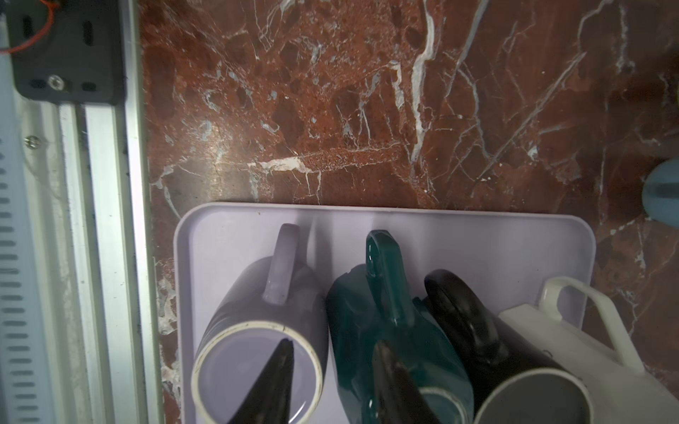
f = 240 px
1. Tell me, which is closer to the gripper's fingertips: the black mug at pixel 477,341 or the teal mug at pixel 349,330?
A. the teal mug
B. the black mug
A
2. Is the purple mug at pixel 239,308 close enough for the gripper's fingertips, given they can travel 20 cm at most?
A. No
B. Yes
B
